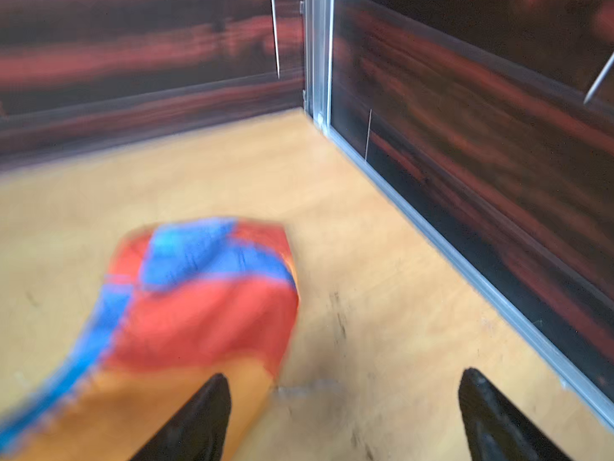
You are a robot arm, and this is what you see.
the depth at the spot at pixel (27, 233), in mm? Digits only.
295
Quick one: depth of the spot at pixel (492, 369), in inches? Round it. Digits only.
8
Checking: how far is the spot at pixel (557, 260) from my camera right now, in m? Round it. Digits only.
0.22
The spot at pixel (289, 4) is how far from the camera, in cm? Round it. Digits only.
39
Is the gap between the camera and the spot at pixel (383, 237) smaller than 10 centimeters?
No.
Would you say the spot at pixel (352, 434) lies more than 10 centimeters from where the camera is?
Yes.
